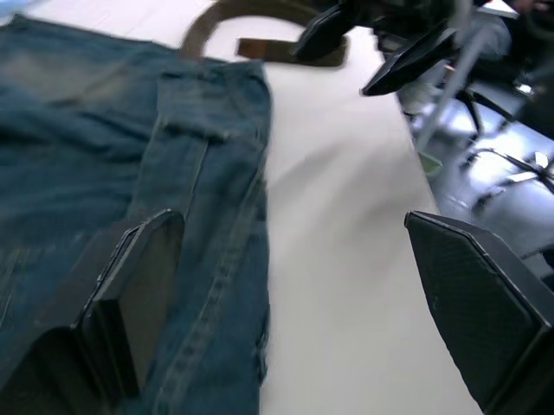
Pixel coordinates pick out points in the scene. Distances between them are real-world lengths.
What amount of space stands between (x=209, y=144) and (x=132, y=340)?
10.00 inches

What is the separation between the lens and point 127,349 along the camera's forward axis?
6.3 cm

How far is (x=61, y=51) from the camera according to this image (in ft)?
1.36

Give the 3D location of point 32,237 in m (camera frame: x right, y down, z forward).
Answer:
(-0.167, 0.021, 0.229)

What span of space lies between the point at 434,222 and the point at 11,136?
34.6cm

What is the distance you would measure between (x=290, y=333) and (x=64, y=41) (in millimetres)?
465

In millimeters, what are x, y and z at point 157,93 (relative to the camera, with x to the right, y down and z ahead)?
(-129, -122, 365)

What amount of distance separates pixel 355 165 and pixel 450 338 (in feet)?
0.86

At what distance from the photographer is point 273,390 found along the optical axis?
7.11 inches

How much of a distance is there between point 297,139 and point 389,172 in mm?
97

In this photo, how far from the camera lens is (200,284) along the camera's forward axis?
0.21 meters

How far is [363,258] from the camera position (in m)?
0.25

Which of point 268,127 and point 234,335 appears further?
point 268,127

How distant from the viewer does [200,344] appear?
183 millimetres

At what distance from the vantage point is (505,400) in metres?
0.06

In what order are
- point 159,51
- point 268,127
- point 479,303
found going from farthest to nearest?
point 159,51 → point 268,127 → point 479,303

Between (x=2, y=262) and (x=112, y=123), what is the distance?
155mm

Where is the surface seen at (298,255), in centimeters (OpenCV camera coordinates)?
(1.6, 3.6, 24.7)

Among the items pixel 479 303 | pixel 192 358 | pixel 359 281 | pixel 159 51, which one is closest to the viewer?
pixel 479 303

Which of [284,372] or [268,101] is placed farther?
[268,101]

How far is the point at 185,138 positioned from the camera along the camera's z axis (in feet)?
1.01

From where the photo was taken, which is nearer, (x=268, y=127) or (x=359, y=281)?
(x=359, y=281)

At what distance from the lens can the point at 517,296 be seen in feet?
0.20
